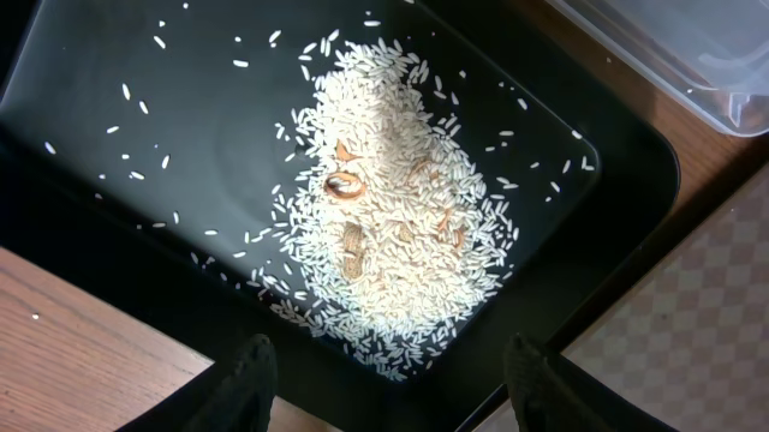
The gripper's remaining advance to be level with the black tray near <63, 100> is 11 centimetres.
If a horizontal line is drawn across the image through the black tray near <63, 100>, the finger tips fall below it.
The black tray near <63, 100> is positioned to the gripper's left.
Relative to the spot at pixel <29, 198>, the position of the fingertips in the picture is lower.
